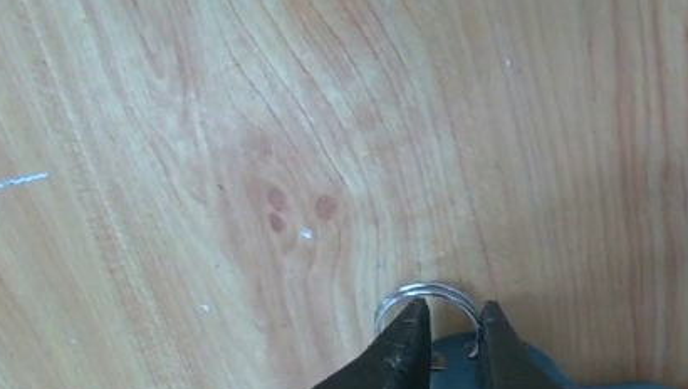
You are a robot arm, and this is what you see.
Find the depth of the surface at (141,378). [m] Roughly is fine.
0.17 m
Could you work out the distance between the surface at (153,252) and the surface at (61,248), in m? Roughly is fine.
0.02 m
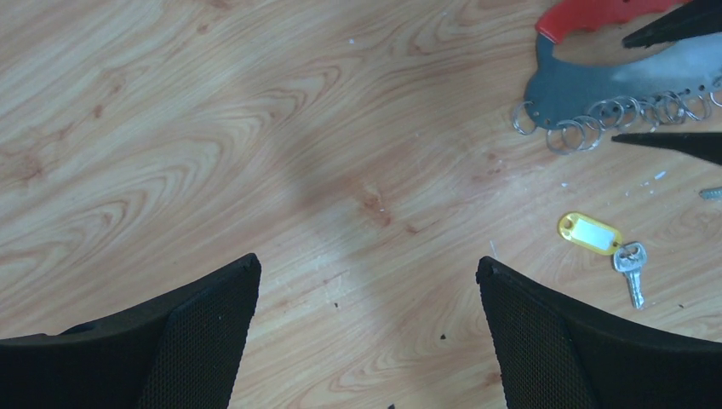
Find the depth of the surface at (438,234). [m] Roughly is fine.
0.27 m
Could you work out the distance between the surface at (582,216) and the surface at (137,145), in m? Roughly is fine.
0.33 m
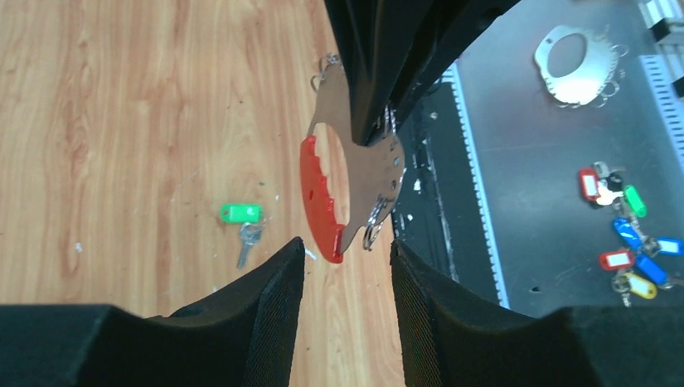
Find the depth of the surface at (416,349). [m] Roughly is fine.
0.09 m
Could you work out the distance between the surface at (101,118) and the surface at (512,270), in m? Roughly is fine.
0.54 m
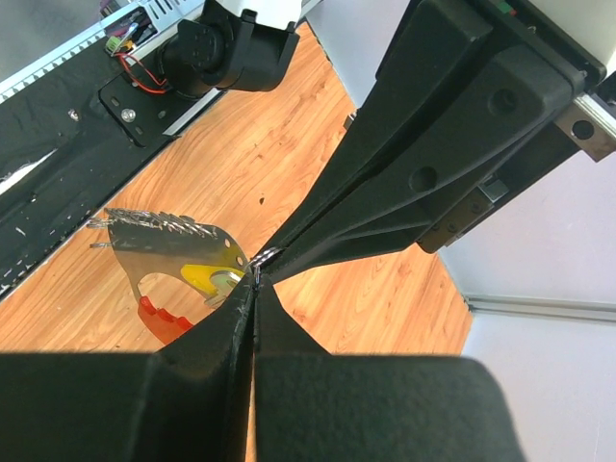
Find the depth of the surface at (540,210). [m] Roughly is fine.
0.74 m
Could you work out the distance between the surface at (89,113) and the surface at (602,390), in m? Roughly is fine.
0.88 m
